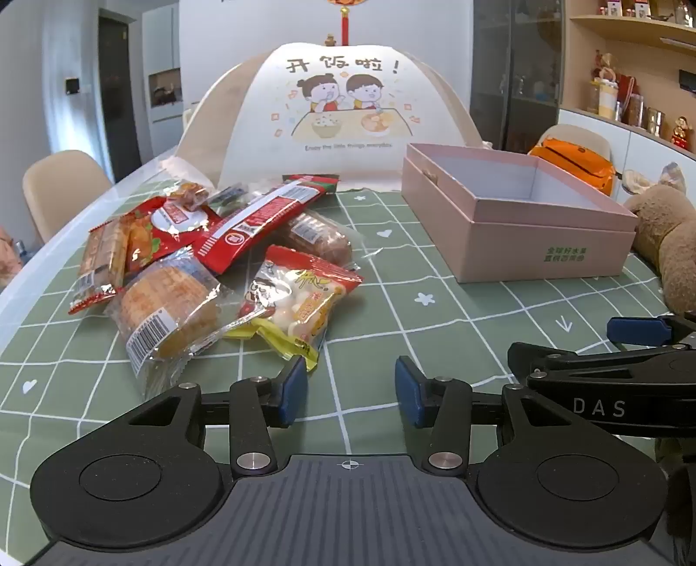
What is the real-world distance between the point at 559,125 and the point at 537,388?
56.54 inches

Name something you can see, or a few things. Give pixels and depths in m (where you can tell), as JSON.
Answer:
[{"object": "clear-wrapped cake", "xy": [169, 309]}, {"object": "domed food cover", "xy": [343, 113], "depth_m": 0.410}]

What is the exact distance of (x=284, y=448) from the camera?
13.1 centimetres

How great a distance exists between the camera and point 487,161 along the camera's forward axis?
372mm

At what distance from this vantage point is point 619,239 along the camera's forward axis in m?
0.224

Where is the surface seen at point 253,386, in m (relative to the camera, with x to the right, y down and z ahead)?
(-0.030, 0.031, 0.095)

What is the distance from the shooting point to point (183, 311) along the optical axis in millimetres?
159

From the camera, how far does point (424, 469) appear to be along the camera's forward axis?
0.060 meters

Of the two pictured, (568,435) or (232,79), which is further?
(232,79)

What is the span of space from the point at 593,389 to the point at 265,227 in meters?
0.234

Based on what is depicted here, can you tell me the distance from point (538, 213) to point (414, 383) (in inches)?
7.13

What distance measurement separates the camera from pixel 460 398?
3.40 inches

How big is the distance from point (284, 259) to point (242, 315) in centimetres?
5.6

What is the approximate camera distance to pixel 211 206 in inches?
11.50

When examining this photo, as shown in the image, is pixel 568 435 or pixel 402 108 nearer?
pixel 568 435

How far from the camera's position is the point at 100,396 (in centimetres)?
14.2

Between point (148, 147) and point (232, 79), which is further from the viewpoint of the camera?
point (148, 147)

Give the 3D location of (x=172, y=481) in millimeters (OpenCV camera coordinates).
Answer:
(-34, 37, 48)
